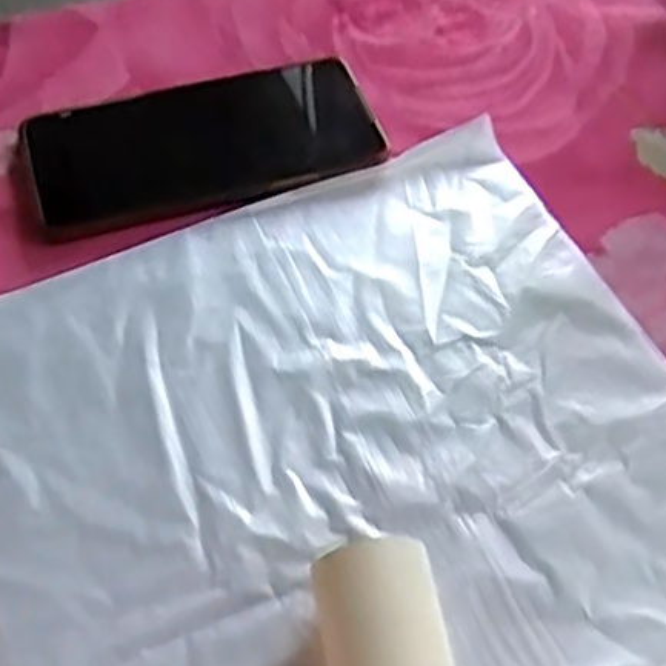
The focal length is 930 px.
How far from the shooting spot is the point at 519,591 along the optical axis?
0.326 meters

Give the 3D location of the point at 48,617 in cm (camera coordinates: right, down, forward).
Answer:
(-9.8, 9.8, 31.7)

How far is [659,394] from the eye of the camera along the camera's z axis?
0.373m

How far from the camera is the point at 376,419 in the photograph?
364 millimetres

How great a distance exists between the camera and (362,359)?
378mm

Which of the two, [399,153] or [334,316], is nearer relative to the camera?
[334,316]

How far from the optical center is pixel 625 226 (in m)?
0.424

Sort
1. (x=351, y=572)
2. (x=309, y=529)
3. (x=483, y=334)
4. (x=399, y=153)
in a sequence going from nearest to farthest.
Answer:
1. (x=351, y=572)
2. (x=309, y=529)
3. (x=483, y=334)
4. (x=399, y=153)

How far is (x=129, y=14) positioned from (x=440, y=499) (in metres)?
0.304

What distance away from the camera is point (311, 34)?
49.0 cm

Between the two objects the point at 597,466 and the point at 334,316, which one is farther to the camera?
the point at 334,316

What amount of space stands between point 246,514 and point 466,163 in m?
0.201

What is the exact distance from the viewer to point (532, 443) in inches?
14.23

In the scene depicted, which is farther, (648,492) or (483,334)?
(483,334)

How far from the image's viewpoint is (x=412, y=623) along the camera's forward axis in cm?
29.1

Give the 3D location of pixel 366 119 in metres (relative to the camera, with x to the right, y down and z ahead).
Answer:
(0.016, -0.101, 0.444)

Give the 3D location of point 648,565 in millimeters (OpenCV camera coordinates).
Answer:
(113, 83, 332)

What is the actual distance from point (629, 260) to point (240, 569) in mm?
218

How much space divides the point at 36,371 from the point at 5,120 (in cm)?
14.5

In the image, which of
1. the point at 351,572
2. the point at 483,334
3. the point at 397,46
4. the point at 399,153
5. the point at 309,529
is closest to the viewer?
the point at 351,572

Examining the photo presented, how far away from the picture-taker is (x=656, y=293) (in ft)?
1.324

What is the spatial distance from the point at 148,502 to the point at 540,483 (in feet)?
0.483

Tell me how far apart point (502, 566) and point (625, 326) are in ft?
0.399
